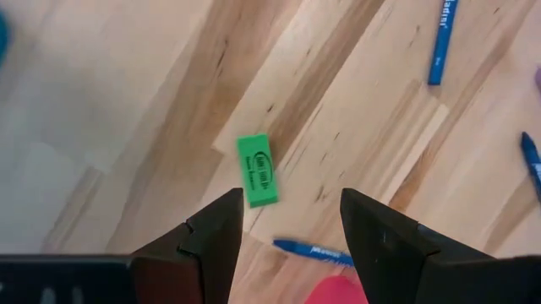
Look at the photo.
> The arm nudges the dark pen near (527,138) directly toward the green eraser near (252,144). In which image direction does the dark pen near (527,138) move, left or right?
Left.
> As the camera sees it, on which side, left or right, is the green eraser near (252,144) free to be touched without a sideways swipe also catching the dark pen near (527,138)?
Left.
